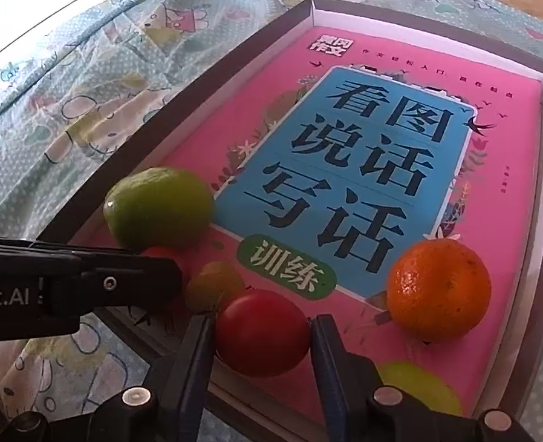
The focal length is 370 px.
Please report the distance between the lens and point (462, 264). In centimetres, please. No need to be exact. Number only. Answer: 12
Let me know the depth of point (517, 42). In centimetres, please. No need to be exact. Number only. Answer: 30
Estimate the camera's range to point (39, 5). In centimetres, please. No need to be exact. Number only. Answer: 83
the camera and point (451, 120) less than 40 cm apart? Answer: Yes.
